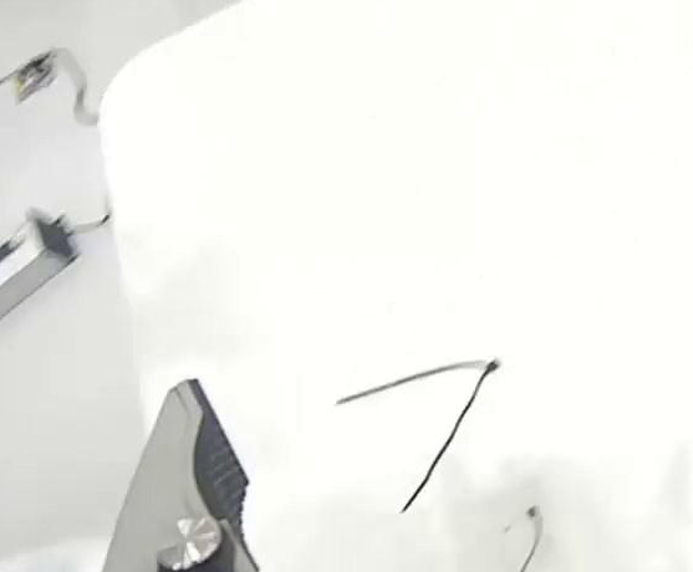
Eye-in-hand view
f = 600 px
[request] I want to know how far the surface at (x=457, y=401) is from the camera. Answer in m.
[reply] It's 0.325 m away.
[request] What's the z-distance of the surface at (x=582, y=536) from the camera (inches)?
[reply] 10.8 in.
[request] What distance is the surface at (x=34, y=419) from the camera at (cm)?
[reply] I'd say 141.5 cm.
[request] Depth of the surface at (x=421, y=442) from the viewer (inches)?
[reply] That's 12.8 in.
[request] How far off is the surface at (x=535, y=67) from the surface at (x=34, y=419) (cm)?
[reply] They're about 136.1 cm apart.
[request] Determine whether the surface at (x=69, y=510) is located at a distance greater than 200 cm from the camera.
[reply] No.
